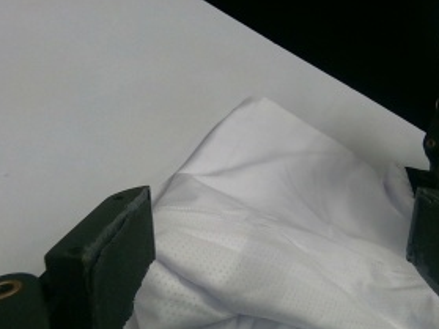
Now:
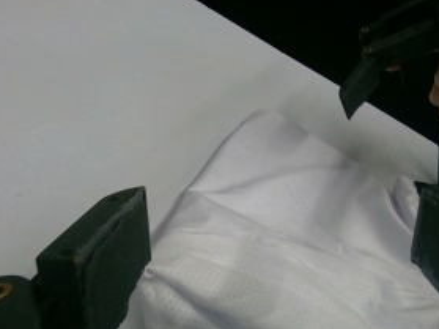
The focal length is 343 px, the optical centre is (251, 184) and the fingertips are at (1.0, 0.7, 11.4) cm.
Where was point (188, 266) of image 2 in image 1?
[175, 241]
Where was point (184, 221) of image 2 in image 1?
[173, 200]
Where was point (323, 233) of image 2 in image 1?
[313, 216]
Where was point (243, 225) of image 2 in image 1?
[232, 206]
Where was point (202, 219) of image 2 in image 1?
[190, 199]
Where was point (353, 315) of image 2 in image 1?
[342, 293]
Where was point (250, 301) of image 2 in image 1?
[238, 276]
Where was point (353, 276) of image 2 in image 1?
[343, 257]
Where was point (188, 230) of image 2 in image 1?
[175, 208]
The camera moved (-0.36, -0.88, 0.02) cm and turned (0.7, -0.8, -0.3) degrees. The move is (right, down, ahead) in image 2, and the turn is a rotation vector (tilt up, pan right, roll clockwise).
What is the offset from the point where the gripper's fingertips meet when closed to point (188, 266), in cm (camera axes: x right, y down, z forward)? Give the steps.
Same point in image 1: (175, 241)
Lens distortion: small
Without the rotation = (175, 241) rotated by (-0.7, 0.8, 0.3) degrees = (180, 245)
Parallax in y = 245 - 266 = -21 px
Pixels from centre = 245 - 184 = 61 px
Depth = (focal length * move down - pixels from centre * move ahead) / parallax = (343 * (-0.88) - 61 * 0.02) / (-21) = (-301.84 - 1.22) / (-21) = -303.06 / (-21) = 14.4 cm
Right of the camera = (x - centre x) * depth / focal length = (188 - 251) * 14.4 / 343 = -2.6 cm
Down from the camera = (y - centre y) * depth / focal length = (266 - 184) * 14.4 / 343 = 3.4 cm
From the fingertips = (right, down, depth) - fingertips = (-2.6, 3.4, 14.4) - (1.0, 0.7, 11.4) = (-3.6, 2.7, 3.0) cm
Between the fingers? no
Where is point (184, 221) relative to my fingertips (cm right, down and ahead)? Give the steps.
Same point in image 1: (173, 200)
Lens distortion: small
Without the rotation = (173, 200) rotated by (-0.7, 0.8, 0.3) degrees = (178, 204)
Parallax in y = 204 - 221 = -17 px
Pixels from centre = 204 - 184 = 20 px
Depth = (focal length * move down - pixels from centre * move ahead) / parallax = (343 * (-0.88) - 20 * 0.02) / (-17) = (-301.84 - 0.4) / (-17) = -302.24 / (-17) = 17.8 cm
Right of the camera = (x - centre x) * depth / focal length = (184 - 251) * 17.8 / 343 = -3.5 cm
Down from the camera = (y - centre y) * depth / focal length = (221 - 184) * 17.8 / 343 = 1.9 cm
From the fingertips = (right, down, depth) - fingertips = (-3.5, 1.9, 17.8) - (1.0, 0.7, 11.4) = (-4.5, 1.2, 6.4) cm
Between the fingers? no
